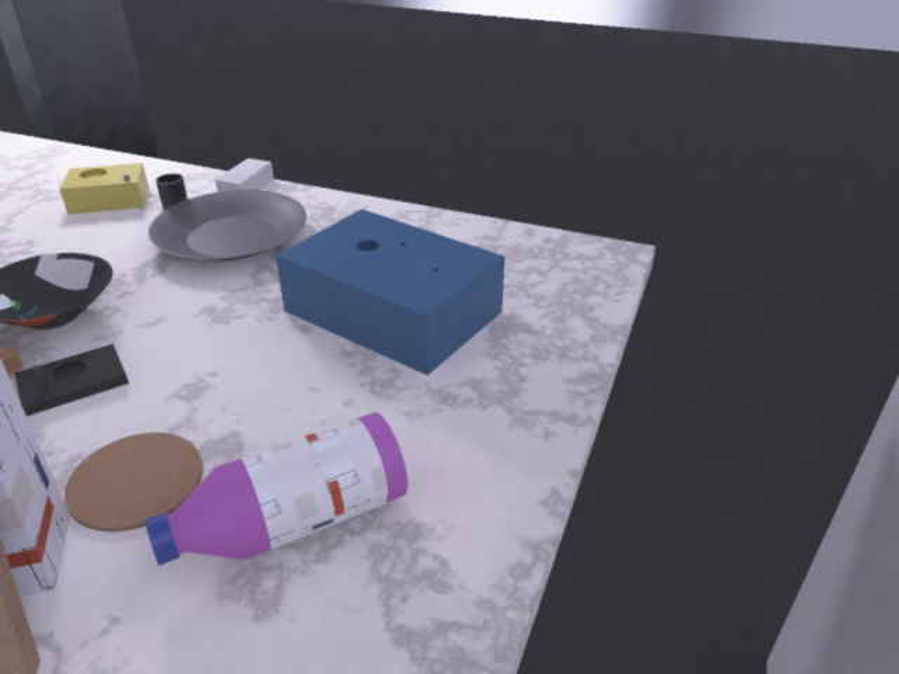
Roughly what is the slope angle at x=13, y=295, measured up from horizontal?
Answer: 41 deg
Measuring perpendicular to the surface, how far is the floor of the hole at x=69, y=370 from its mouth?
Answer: 0.6 cm
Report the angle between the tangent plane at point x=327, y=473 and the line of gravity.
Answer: 50 deg
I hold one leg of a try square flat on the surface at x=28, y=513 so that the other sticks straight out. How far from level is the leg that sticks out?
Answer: 0 deg
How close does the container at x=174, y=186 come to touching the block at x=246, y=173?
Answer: 4.2 cm
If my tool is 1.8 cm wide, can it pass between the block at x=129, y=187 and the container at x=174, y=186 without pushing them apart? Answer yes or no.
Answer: yes
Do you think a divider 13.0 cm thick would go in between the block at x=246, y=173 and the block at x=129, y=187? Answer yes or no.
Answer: no
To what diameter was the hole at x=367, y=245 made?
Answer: 2.2 cm
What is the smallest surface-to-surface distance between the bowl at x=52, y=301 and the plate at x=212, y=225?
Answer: 6.2 cm
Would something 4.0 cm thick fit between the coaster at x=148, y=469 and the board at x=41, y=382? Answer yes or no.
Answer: yes
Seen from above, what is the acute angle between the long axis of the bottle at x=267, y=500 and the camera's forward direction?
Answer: 61 deg
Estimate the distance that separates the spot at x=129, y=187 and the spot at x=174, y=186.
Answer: 7.1 cm
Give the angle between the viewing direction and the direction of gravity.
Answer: 55 deg
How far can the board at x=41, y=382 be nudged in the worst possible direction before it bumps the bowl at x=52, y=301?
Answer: 4.1 cm
